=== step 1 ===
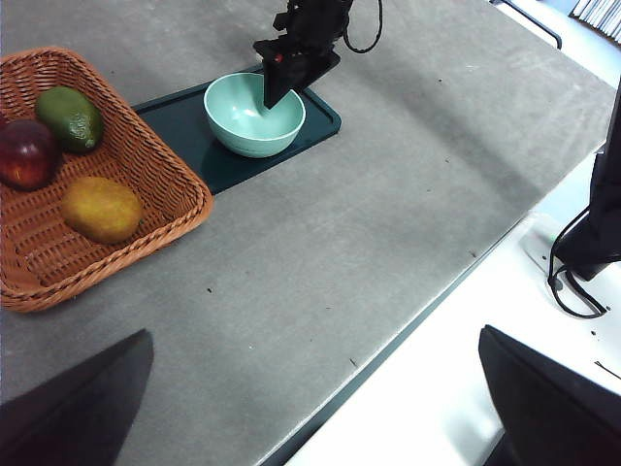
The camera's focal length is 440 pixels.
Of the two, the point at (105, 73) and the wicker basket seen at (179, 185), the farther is the point at (105, 73).
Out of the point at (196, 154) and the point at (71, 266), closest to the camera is the point at (71, 266).
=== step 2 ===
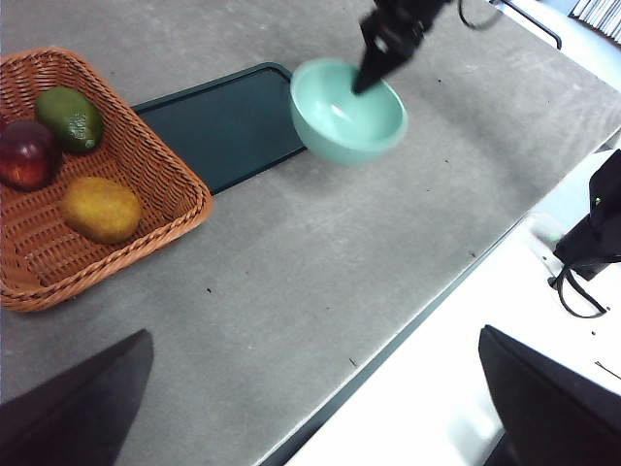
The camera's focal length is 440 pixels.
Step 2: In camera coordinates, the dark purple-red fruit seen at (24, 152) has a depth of 410 mm.
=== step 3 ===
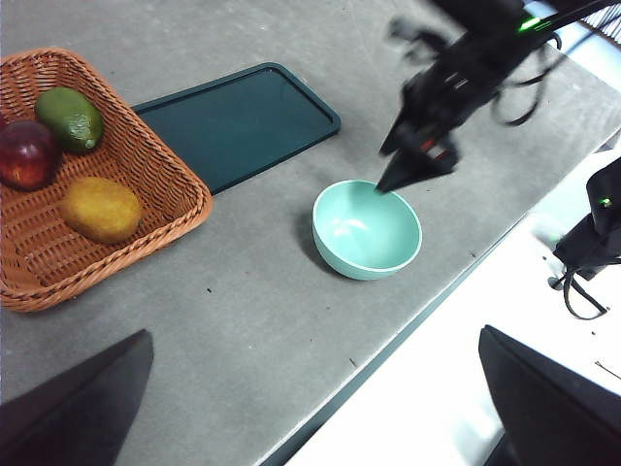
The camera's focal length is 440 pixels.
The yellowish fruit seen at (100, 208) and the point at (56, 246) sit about 66 mm from each other.
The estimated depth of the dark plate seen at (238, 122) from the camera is 583 mm.
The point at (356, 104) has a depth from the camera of 669 mm.
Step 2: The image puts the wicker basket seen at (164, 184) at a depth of 452 mm.
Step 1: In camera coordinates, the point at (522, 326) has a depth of 503 mm.
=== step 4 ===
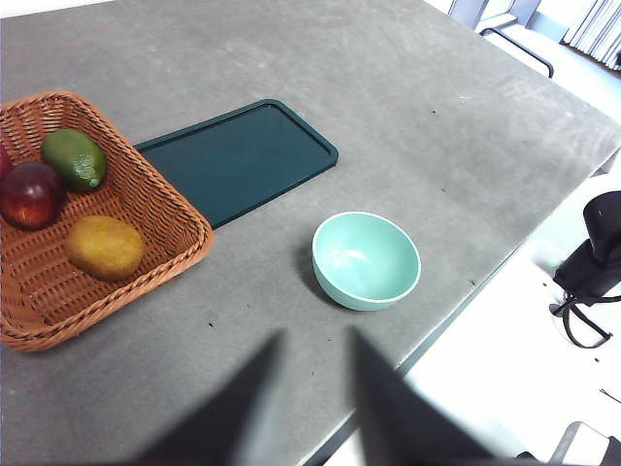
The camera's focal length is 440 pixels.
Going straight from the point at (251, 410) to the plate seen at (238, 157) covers 543 mm.
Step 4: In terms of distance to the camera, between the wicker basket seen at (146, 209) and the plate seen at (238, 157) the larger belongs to the plate.
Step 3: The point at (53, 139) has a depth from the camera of 436 mm.
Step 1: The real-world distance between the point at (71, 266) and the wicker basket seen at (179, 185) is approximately 124 mm.
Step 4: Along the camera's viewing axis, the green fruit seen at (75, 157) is 462 mm out.
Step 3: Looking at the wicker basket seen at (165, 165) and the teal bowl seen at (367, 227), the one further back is the teal bowl.
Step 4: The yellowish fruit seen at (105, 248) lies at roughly 409 mm from the camera.
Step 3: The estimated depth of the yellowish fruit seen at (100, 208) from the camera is 402 mm.
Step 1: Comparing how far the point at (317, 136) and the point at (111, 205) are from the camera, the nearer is the point at (111, 205).
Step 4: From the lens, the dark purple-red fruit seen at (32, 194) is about 422 mm away.
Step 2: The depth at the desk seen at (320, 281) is 474 mm.
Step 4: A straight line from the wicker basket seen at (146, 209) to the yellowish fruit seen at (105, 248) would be 79 mm long.
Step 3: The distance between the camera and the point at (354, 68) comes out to 721 mm.
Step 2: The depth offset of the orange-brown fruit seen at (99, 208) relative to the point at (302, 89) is -98 mm.
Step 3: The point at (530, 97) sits 793 mm from the camera.
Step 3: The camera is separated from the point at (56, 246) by 423 mm.
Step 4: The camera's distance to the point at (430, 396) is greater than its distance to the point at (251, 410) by 367 mm.
